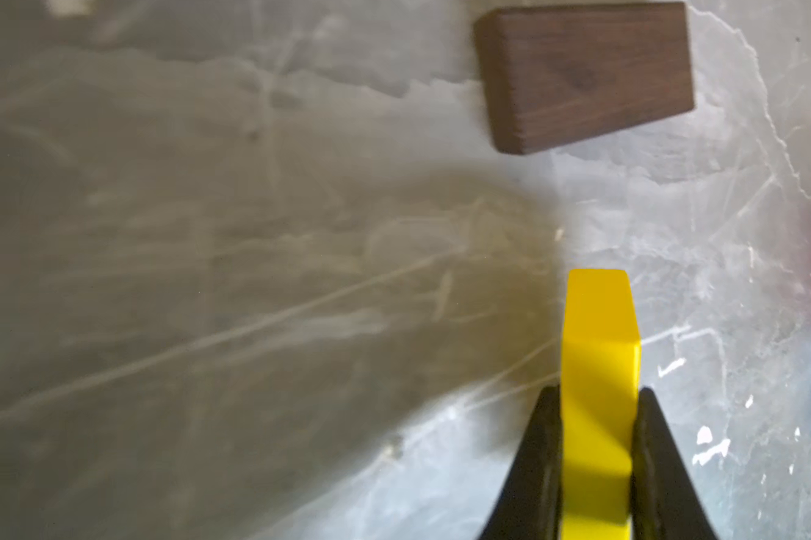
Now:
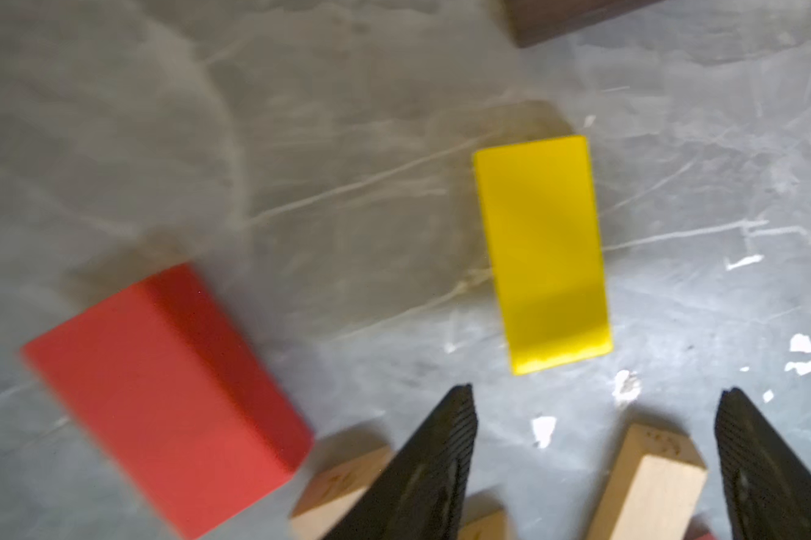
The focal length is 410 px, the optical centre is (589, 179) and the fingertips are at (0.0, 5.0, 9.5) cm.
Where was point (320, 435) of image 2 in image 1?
out of view
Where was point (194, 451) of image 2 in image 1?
out of view
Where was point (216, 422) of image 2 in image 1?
out of view
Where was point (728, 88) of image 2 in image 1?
[674, 205]
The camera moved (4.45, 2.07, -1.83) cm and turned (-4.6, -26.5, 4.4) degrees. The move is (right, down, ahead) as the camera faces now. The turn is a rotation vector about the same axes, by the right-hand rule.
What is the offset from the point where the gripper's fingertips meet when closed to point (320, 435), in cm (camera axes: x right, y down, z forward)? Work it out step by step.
Same point in image 1: out of view, so can't triangulate
Depth by eye ≈ 12.3 cm
Right of the camera ≈ -8.1 cm
Down from the camera ≈ 7.2 cm
From the fingertips = (right, down, depth) - fingertips = (-8.1, 7.2, 12.3) - (0.0, 5.0, 9.5) = (-8.1, 2.2, 2.8) cm
Between the fingers? no
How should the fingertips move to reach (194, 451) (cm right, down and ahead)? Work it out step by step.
Same point in image 1: out of view, so can't triangulate
Depth by eye ≈ 10.4 cm
Right of the camera ≈ -10.1 cm
Down from the camera ≈ 6.5 cm
From the fingertips = (right, down, depth) - fingertips = (-10.1, 6.5, 10.4) - (0.0, 5.0, 9.5) = (-10.1, 1.5, 0.9) cm
Between the fingers? no
